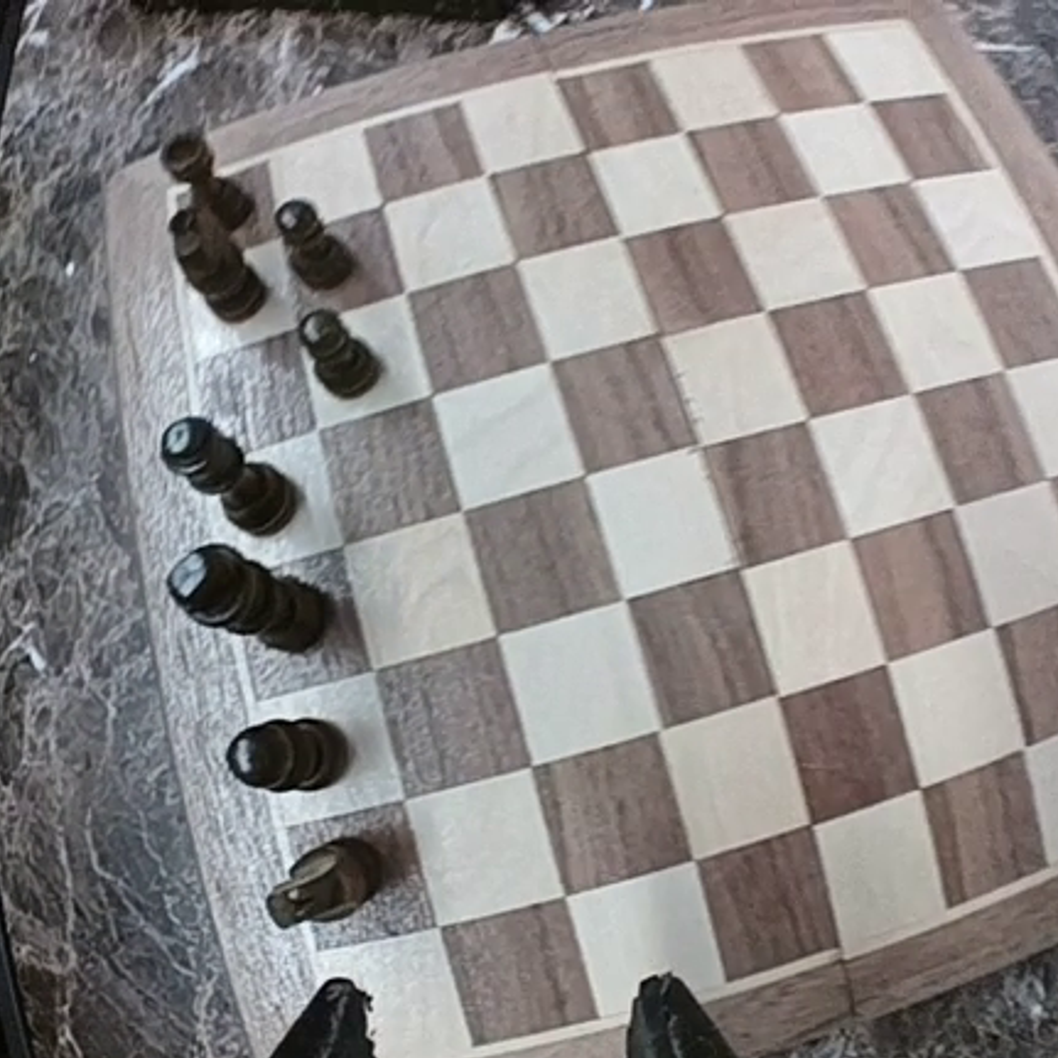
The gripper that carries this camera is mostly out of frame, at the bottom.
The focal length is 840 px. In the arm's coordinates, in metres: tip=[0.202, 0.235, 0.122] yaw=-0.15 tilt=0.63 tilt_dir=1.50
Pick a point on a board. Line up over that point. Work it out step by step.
Board: pixel (784, 656)
Going straight down, the gripper lands at: (525, 894)
Offset right in the image ≈ 0.059 m
Offset up in the image ≈ 0.052 m
Image right, in the arm's axes = (cos(yaw), sin(yaw)) = (cos(-0.15), sin(-0.15)) = (0.989, -0.149)
Image up, in the arm's axes = (-sin(yaw), cos(yaw)) = (0.149, 0.989)
Move = offset right * image right + offset up * image up = 0.059 * (0.989, -0.149) + 0.052 * (0.149, 0.989) = (0.066, 0.043) m
New position = tip + move = (0.202, 0.235) + (0.066, 0.043) = (0.268, 0.278) m
Length of the move = sqrt(0.066^2 + 0.043^2) = 0.079 m
Lined up to begin with (within 0.02 m)? 0.079 >= 0.02, so no
